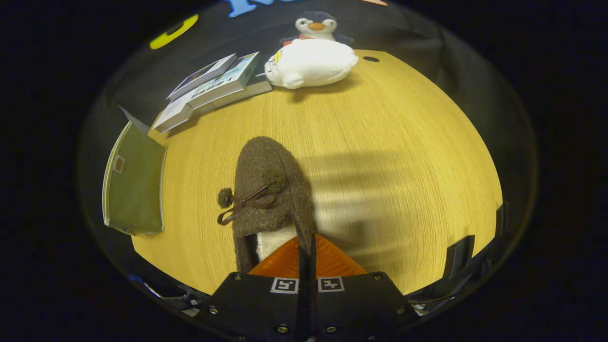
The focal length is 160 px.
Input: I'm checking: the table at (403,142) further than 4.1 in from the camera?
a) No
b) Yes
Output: b) Yes
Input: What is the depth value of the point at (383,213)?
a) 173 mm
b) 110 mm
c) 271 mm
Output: a) 173 mm
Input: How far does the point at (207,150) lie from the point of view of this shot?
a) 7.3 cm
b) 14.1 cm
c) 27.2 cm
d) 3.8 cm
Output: c) 27.2 cm
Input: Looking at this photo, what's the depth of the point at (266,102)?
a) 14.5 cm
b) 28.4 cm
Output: b) 28.4 cm
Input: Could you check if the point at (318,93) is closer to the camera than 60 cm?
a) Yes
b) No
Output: a) Yes
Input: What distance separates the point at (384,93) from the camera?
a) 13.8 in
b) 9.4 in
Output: b) 9.4 in
